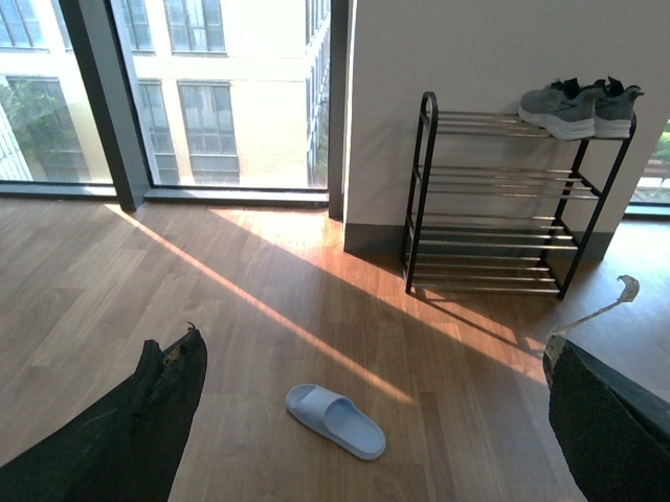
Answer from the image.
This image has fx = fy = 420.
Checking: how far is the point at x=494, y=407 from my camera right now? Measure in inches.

Around 34.3 inches

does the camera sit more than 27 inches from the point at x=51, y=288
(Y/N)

Y

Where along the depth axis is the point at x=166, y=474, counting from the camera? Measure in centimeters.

Around 8.3 centimeters

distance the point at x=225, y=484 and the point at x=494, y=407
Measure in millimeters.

Around 554 millimeters

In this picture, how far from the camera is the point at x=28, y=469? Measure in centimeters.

Around 5.8 centimeters

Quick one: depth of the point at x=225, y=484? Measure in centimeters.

Around 74.4 centimeters

